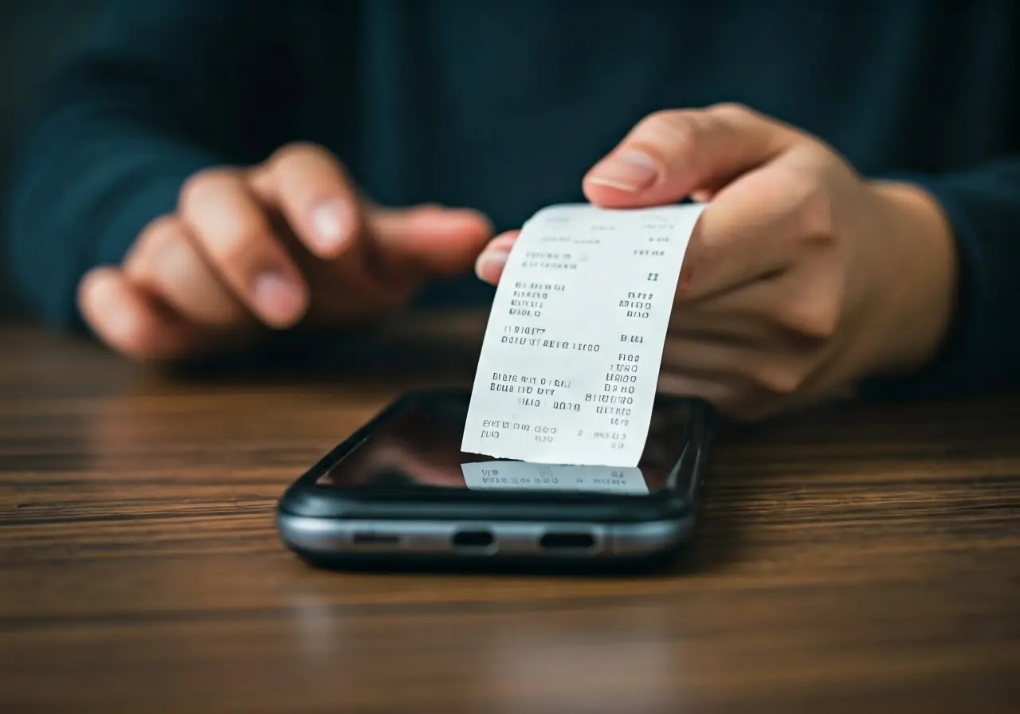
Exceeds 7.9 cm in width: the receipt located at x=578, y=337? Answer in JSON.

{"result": false}

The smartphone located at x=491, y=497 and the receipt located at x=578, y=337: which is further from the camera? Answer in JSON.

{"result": "receipt"}

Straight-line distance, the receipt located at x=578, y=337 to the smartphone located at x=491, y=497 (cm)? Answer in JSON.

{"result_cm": 5.1}

